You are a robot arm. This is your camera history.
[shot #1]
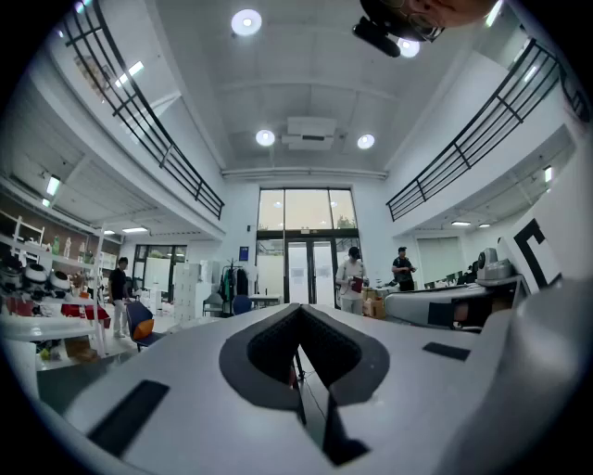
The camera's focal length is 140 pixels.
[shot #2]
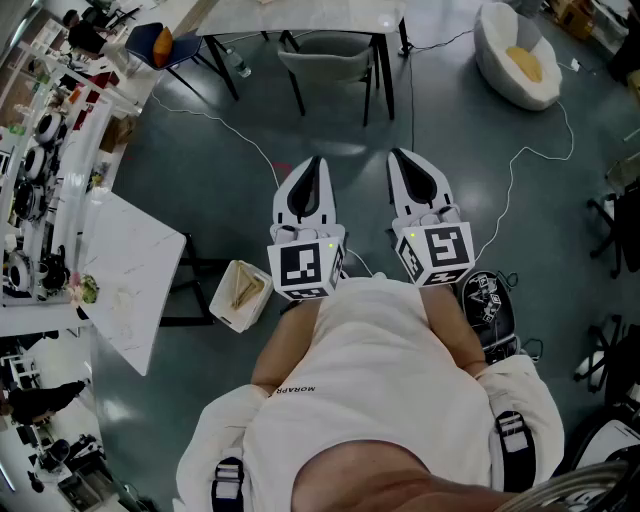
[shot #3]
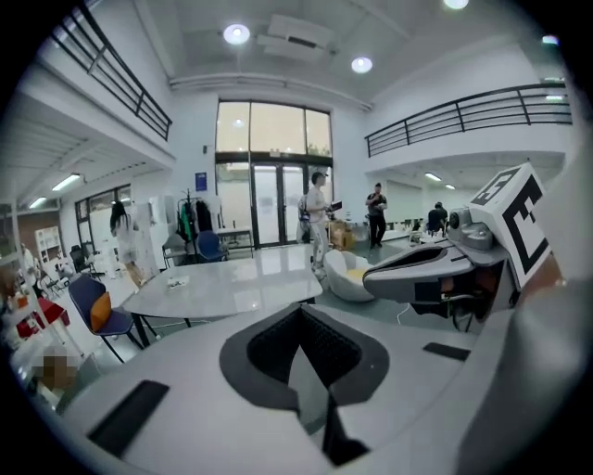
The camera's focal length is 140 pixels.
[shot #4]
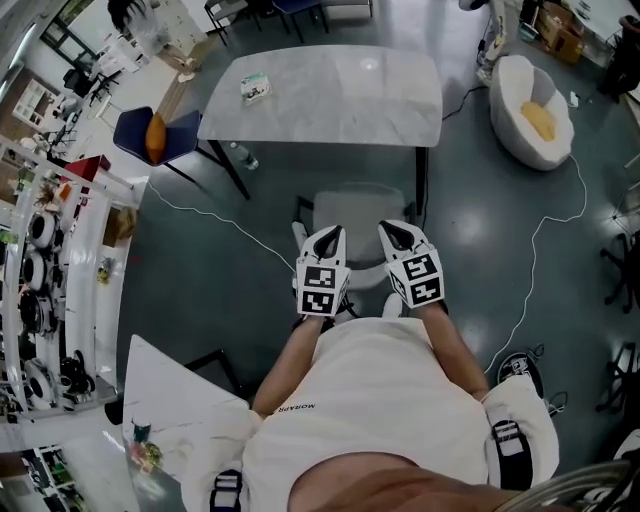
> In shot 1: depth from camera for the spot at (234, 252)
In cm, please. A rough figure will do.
~408 centimeters
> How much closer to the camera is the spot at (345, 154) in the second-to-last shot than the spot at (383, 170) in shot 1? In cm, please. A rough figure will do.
84 centimeters
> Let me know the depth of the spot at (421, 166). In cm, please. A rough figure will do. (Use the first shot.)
~314 centimeters
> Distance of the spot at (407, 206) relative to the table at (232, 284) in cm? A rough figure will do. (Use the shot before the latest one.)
~738 centimeters
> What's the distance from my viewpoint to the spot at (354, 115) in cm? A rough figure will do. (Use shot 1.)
~339 centimeters
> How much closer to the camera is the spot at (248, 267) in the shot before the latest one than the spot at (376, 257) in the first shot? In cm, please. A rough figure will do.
326 centimeters
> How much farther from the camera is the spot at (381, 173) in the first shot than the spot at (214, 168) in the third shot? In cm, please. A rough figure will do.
190 centimeters
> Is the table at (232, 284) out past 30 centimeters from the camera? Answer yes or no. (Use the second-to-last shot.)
Yes
